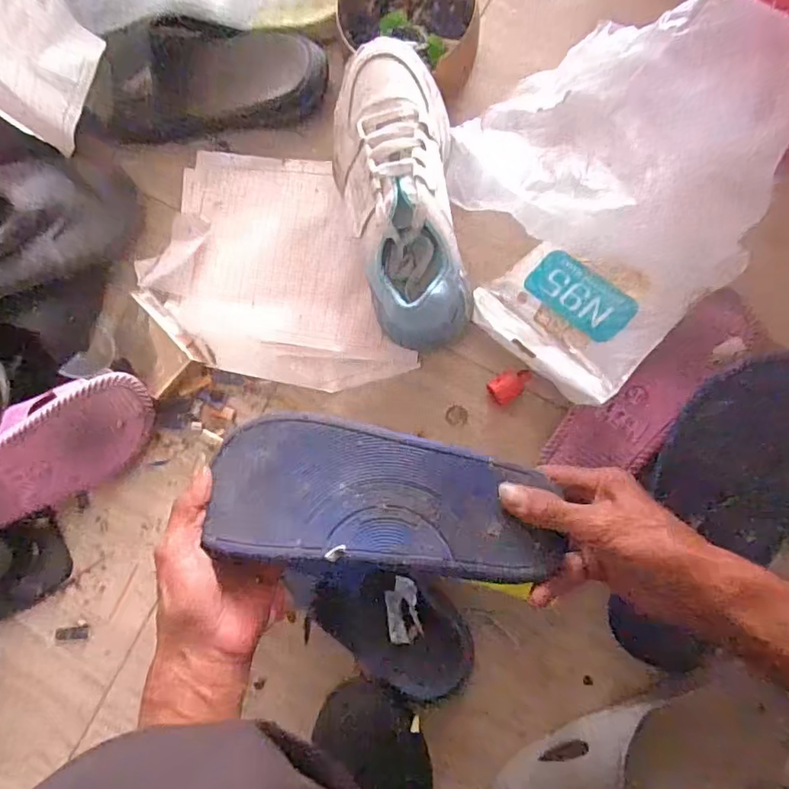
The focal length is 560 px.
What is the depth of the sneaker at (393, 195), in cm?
49.3
